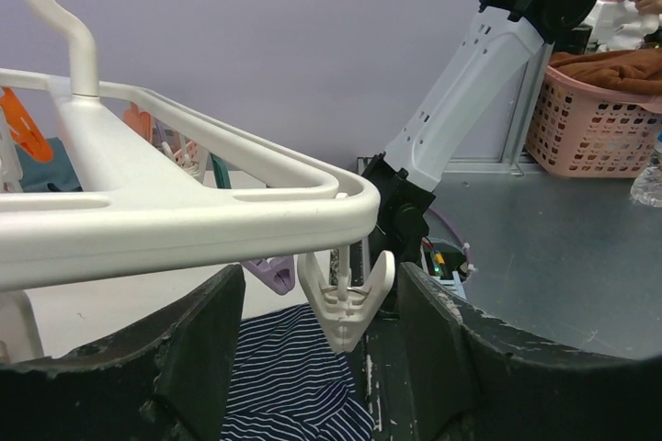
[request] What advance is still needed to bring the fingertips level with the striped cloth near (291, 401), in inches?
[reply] 1.2
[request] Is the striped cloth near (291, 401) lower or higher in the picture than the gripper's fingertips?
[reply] lower
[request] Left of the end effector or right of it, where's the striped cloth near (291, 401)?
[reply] left
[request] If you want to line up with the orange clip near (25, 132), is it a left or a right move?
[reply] left
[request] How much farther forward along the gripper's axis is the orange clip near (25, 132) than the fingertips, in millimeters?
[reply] 188
